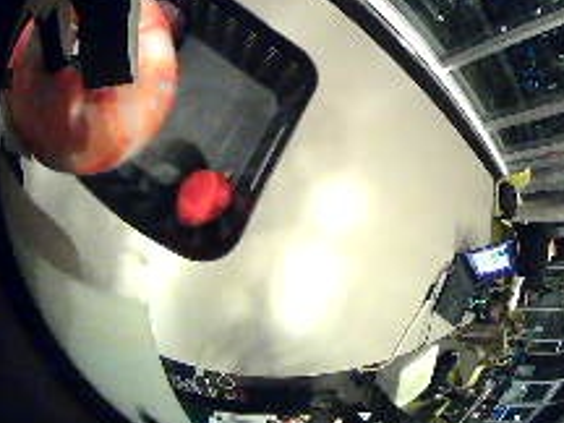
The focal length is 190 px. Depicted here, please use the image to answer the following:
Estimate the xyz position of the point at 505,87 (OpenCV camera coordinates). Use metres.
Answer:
(2.487, -1.222, 0.907)

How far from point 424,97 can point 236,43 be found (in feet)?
2.203

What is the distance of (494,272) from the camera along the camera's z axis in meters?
0.567

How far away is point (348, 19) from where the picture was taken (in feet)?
1.196

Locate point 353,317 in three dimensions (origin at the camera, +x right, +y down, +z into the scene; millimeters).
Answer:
(151, 270, 457)

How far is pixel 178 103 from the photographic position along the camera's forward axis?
29.5 centimetres

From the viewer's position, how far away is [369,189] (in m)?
0.443

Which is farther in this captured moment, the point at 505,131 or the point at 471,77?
the point at 505,131

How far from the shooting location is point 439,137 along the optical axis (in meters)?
0.543

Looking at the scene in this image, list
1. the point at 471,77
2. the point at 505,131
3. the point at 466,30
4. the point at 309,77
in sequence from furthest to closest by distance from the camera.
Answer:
the point at 505,131 > the point at 471,77 > the point at 466,30 > the point at 309,77

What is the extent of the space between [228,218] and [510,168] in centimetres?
411.0

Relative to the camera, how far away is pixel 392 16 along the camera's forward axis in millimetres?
848

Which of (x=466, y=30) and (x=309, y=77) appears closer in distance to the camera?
(x=309, y=77)

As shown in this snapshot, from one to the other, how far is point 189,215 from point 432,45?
229.5cm

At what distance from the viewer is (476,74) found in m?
1.030

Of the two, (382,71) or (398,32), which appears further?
(398,32)

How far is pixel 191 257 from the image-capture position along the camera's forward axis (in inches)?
8.33

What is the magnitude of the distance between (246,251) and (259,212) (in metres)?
0.073

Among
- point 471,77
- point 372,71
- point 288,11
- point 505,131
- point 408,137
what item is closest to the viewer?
point 288,11

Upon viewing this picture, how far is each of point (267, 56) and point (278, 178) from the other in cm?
21.5

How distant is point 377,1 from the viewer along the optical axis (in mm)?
790

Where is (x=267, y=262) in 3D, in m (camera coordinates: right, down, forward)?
(-0.029, 0.093, 0.381)

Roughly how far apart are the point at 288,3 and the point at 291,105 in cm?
33.5
